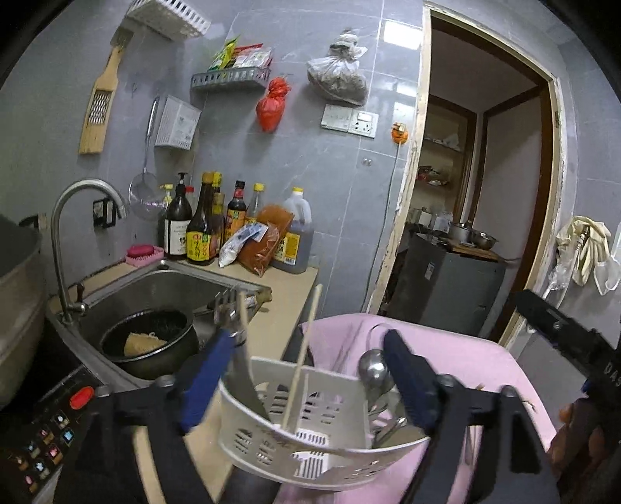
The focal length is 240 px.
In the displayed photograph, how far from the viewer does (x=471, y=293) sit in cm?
110.5

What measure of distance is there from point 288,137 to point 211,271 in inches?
19.09

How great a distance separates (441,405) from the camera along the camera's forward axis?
0.204ft

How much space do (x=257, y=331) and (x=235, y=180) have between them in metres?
0.561

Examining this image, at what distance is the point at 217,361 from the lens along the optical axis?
0.089m

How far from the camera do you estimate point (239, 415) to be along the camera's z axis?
0.144m

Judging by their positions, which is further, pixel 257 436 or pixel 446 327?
pixel 446 327

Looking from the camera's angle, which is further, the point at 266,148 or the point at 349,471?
the point at 266,148

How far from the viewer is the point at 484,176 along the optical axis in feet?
4.626

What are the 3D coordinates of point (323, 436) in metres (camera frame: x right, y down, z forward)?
(0.020, 0.195, 0.228)

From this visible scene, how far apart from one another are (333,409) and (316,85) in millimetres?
768

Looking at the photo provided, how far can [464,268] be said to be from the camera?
1.065 metres

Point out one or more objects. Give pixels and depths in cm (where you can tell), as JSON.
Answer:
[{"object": "shiny round-bowled steel ladle", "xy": [373, 368], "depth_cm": 20.4}, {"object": "pale wooden chopstick", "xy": [300, 359]}, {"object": "beige countertop", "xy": [279, 310], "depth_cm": 51.8}, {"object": "flat grey blade", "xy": [245, 380], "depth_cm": 16.4}, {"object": "white slotted utensil caddy", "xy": [310, 434], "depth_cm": 22.9}, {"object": "stainless steel sink", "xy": [163, 282], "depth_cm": 57.8}]

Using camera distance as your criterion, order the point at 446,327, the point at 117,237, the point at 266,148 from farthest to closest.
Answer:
the point at 446,327
the point at 266,148
the point at 117,237

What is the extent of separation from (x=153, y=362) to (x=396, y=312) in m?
1.582

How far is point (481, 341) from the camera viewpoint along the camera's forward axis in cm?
49.4

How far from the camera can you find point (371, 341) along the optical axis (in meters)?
0.425

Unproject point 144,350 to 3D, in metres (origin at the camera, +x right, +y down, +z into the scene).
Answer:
(-0.337, 0.168, 0.390)
